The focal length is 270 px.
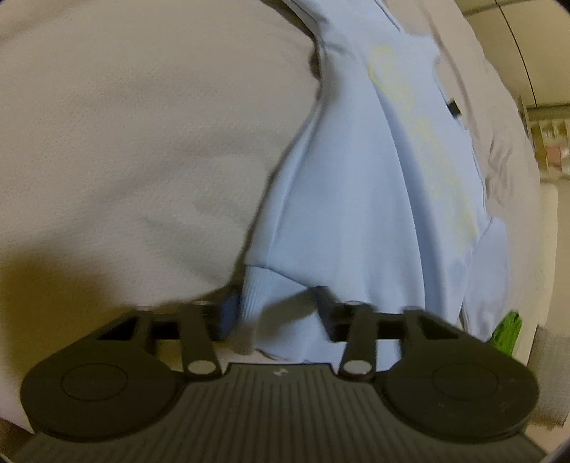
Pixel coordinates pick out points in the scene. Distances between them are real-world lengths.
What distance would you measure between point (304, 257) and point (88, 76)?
0.170 metres

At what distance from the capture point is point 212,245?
0.145 meters

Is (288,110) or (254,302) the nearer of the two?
(254,302)

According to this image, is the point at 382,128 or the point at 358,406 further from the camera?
the point at 382,128

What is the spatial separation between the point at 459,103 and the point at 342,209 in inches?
18.18

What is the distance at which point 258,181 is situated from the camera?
0.520 ft

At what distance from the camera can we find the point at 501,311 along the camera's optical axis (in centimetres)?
52.4

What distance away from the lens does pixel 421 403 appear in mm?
44

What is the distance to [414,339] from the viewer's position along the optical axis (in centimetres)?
7.0

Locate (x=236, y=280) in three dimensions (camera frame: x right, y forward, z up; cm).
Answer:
(-2.7, 14.9, -2.9)

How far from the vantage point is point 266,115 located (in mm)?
161

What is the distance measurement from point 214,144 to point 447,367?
15.1 centimetres

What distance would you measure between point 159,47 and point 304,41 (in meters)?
0.123

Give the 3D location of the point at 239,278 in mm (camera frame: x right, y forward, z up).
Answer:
(-25, 150, -28)

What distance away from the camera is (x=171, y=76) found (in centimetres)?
12.6

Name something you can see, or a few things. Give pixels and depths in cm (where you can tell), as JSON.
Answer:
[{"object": "light blue sweatshirt", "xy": [373, 178], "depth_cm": 18.5}, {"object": "green cloth", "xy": [507, 331]}, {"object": "beige bed cover", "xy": [125, 143], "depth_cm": 11.7}, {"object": "ribbed hem", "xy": [264, 295], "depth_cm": 14.4}]

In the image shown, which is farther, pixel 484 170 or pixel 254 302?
pixel 484 170

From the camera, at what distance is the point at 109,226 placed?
0.115m
